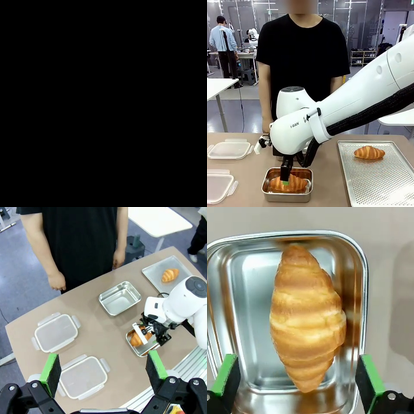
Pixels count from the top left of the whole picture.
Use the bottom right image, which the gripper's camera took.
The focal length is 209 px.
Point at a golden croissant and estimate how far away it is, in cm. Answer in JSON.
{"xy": [305, 318], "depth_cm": 16.2}
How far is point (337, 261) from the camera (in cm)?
18.8
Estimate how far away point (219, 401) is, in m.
0.09
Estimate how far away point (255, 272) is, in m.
0.19
